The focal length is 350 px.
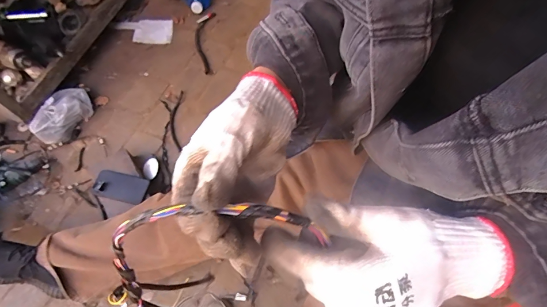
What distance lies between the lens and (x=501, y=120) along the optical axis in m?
0.174

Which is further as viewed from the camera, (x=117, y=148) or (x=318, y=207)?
(x=117, y=148)

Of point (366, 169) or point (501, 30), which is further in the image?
point (366, 169)

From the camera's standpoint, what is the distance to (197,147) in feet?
0.888

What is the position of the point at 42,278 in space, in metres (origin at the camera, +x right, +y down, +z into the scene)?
(-0.534, 0.289, 0.801)

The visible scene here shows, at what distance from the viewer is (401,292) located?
0.214 metres

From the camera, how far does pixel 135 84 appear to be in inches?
46.96

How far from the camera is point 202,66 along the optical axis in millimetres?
1235

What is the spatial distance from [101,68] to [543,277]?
1313mm

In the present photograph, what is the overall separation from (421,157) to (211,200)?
0.137 metres

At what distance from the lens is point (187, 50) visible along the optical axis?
50.25 inches

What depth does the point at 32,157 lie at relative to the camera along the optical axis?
3.325ft

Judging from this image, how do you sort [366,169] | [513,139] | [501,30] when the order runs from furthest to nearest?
[366,169] → [501,30] → [513,139]

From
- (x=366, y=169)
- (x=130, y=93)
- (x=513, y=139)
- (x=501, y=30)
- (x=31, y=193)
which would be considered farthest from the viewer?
(x=130, y=93)

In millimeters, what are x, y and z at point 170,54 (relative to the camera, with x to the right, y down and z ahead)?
(-378, -365, 1274)

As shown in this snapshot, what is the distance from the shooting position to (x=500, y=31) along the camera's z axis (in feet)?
0.751

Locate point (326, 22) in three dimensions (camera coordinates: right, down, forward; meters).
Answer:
(0.057, -0.142, 0.375)

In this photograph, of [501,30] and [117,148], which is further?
[117,148]

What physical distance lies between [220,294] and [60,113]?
707 mm

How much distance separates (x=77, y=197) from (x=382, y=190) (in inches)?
35.12

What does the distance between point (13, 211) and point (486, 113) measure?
3.818 feet

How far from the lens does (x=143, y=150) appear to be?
1057 millimetres

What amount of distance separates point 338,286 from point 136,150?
3.118 feet
